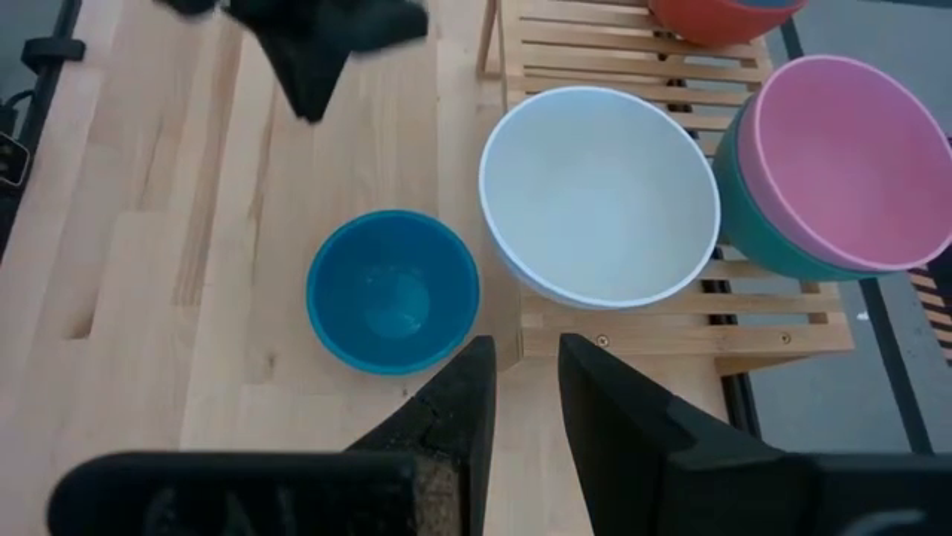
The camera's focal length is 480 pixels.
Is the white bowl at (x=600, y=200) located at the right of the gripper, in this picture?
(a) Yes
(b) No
a
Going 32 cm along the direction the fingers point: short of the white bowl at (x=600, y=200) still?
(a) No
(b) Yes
a
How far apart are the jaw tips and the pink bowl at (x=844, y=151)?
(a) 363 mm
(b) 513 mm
a
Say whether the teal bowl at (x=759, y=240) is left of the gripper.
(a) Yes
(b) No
b
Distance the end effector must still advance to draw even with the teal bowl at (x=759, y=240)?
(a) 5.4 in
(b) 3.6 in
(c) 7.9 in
c
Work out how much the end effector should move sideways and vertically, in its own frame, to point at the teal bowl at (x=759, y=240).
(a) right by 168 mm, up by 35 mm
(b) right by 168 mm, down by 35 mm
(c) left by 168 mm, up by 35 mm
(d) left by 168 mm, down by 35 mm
b
